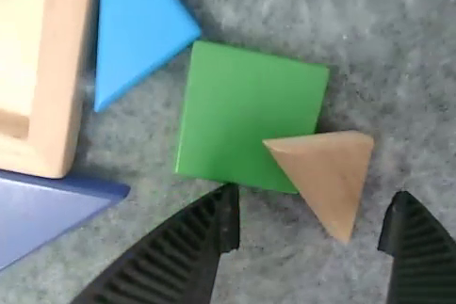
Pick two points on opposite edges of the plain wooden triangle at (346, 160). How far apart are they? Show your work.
True size ≈ 2.5 cm
Opposite edges: (300, 194), (373, 141)
Size in the image = √((373 − 300)² + (194 − 141)²) = 90 px
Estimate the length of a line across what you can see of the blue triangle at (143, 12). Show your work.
True size ≈ 2.3 cm
Opposite edges: (99, 11), (190, 15)
Size in the image = √((190 − 99)² + (15 − 11)²) = 91 px
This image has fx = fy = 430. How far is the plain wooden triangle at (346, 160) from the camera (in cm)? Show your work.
Depth = focal length × true size / size in the image = 430 × 2.5 / 90 = 11.9 cm
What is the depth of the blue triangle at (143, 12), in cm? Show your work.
Depth = focal length × true size / size in the image = 430 × 2.3 / 91 = 10.9 cm
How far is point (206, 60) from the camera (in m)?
0.111
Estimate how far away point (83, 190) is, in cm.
11.9
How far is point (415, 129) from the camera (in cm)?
12.8
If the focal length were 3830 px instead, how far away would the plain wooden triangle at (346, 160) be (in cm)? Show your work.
Depth = focal length × true size / size in the image = 3830 × 2.5 / 90 = 106.4 cm
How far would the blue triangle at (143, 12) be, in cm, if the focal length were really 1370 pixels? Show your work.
Depth = focal length × true size / size in the image = 1370 × 2.3 / 91 = 34.6 cm
